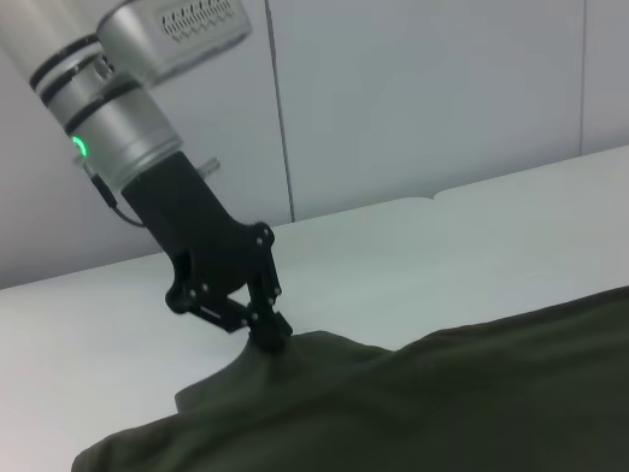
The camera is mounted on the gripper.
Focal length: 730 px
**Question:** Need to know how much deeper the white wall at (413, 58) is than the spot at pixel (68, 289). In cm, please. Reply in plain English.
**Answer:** The range offset of the white wall at (413, 58) beyond the spot at pixel (68, 289) is 11.1cm.

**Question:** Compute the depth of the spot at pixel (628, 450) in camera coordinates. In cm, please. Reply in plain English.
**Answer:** From where the picture was taken, the spot at pixel (628, 450) is about 41.0cm away.

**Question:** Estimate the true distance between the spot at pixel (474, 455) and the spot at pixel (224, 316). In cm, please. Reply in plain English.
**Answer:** Going straight from the spot at pixel (474, 455) to the spot at pixel (224, 316) covers 19.6cm.

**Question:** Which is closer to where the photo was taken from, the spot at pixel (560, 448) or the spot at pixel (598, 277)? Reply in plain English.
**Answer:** Looking at the spot at pixel (560, 448) and the spot at pixel (598, 277), the camera sits closer to the spot at pixel (560, 448).

